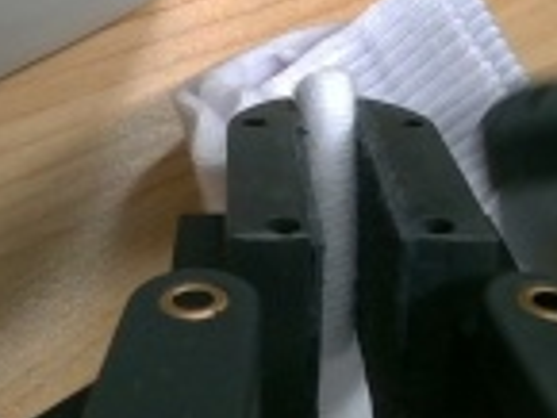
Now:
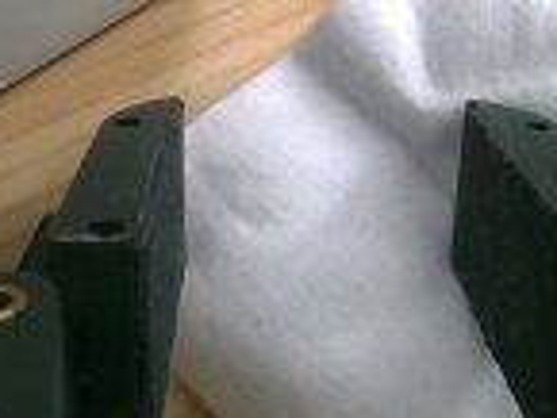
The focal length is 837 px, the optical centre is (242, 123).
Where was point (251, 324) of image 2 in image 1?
hidden
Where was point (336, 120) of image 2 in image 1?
hidden
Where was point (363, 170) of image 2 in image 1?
hidden
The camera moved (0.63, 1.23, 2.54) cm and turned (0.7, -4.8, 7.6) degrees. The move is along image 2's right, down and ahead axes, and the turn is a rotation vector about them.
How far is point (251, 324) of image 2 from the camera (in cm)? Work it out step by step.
Same point in image 1: hidden, so can't triangulate
Estimated depth ≈ 13.4 cm
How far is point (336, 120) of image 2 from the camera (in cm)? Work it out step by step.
Same point in image 1: hidden, so can't triangulate
Estimated depth ≈ 15.7 cm
